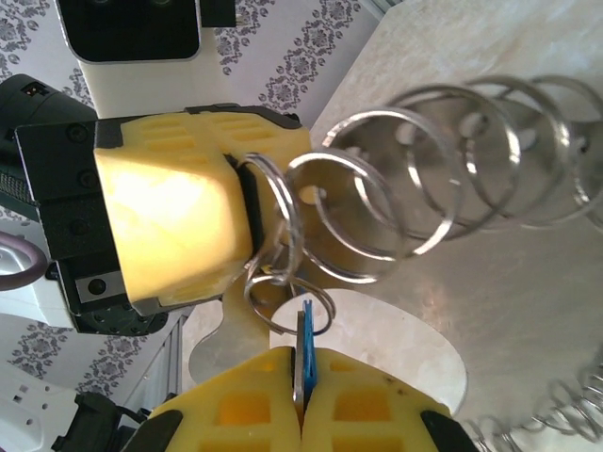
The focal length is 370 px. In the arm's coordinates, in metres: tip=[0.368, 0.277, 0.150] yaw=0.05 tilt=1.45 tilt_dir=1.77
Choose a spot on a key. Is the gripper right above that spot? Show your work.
Key: pixel (308, 344)
Where the gripper would land: (304, 369)
Error right in the image: about 0.009 m
Error up in the image: about 0.001 m
Image right, in the arm's axes = (cos(yaw), sin(yaw)) = (cos(0.05), sin(0.05)) = (0.999, 0.050)
Image up, in the arm's axes = (-sin(yaw), cos(yaw)) = (-0.050, 0.999)
Move = error right * image right + error up * image up = 0.009 * (0.999, 0.050) + 0.001 * (-0.050, 0.999) = (0.009, 0.001) m
Target = tip + move = (0.368, 0.277) + (0.009, 0.001) = (0.377, 0.278) m
Length of the move = sqrt(0.009^2 + 0.001^2) = 0.009 m
Lined up (within 0.02 m)? 0.009 < 0.02, so yes
